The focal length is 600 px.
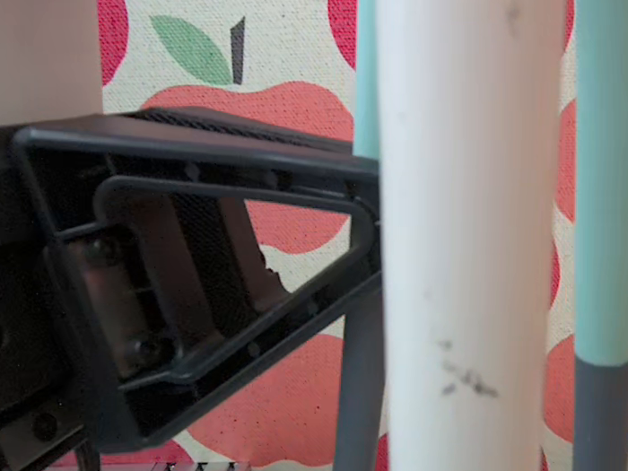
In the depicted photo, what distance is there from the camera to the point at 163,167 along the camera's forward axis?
0.416 feet

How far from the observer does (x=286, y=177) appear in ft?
0.396

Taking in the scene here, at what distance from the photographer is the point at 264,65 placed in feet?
1.663

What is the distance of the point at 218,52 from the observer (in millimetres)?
511

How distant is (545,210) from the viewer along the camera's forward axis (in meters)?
0.052

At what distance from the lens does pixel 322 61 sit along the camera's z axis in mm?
497

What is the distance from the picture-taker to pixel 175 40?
0.516 meters

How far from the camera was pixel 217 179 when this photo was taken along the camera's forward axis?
0.124m

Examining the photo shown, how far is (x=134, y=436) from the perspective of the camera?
0.414ft
